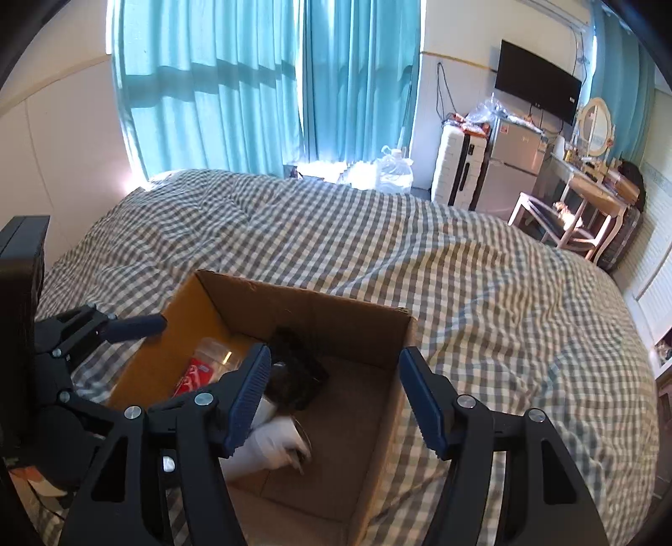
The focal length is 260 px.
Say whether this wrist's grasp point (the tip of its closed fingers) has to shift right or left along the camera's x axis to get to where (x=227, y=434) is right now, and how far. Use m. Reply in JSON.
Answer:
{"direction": "left", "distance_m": 0.034}

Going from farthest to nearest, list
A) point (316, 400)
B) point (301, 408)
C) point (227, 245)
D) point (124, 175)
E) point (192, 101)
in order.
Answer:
point (192, 101)
point (124, 175)
point (227, 245)
point (316, 400)
point (301, 408)

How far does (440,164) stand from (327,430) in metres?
1.82

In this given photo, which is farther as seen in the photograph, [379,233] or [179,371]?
[379,233]

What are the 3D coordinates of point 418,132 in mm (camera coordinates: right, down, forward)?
(641, -1171, 1707)

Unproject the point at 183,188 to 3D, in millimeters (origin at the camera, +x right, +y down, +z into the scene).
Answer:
(-368, -226, 520)

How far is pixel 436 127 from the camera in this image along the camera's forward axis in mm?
1623

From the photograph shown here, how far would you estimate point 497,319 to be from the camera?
297 millimetres

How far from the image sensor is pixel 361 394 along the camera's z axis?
249mm

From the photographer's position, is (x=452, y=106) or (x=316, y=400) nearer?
(x=316, y=400)

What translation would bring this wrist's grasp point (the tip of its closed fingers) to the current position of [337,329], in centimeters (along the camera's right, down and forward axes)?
(0.0, 0.5, 9.9)

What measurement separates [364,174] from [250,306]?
5.185 ft

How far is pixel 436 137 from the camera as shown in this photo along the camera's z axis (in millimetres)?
1675

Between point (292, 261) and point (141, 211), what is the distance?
343 mm

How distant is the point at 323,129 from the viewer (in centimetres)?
194.8

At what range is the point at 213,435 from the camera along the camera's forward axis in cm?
6.3

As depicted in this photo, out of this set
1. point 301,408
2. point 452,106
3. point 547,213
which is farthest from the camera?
point 452,106

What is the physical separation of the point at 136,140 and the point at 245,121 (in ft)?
2.52

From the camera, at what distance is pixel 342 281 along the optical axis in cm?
35.7

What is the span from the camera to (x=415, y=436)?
0.700 ft

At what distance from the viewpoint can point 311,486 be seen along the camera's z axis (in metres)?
0.19

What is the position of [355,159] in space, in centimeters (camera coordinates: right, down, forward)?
(17.3, -108.1, 210.8)

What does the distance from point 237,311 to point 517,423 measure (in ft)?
0.85

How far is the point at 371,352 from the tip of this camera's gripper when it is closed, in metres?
0.12

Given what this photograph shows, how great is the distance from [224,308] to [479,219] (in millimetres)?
443

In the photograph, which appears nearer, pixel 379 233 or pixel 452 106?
pixel 379 233

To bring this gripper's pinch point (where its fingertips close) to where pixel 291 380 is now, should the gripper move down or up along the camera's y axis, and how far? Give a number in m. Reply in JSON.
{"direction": "down", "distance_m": 0.052}
